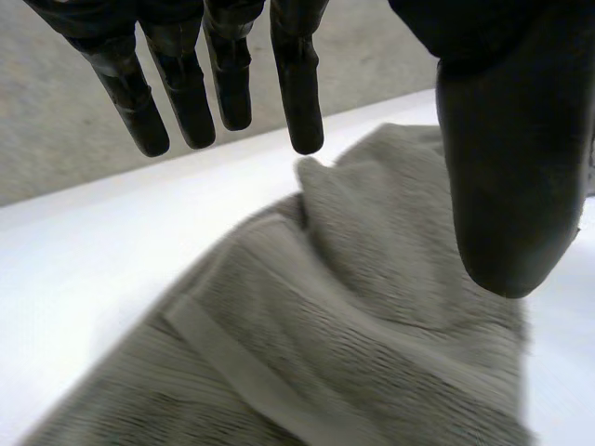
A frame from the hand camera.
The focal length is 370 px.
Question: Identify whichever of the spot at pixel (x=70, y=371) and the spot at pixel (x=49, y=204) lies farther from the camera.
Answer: the spot at pixel (x=49, y=204)

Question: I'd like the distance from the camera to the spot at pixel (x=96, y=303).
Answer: about 29.9 cm

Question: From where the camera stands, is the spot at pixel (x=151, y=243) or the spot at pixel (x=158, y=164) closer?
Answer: the spot at pixel (x=151, y=243)

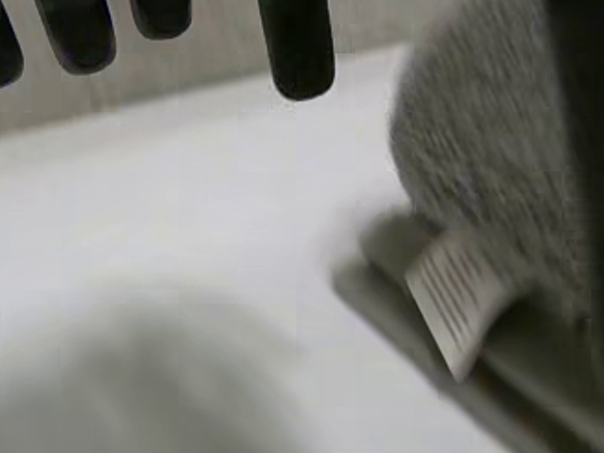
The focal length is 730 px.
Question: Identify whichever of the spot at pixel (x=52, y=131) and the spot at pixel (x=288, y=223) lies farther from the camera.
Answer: the spot at pixel (x=52, y=131)

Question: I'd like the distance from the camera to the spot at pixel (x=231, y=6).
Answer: about 68.2 cm

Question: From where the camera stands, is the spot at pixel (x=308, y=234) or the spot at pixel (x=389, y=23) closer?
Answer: the spot at pixel (x=308, y=234)

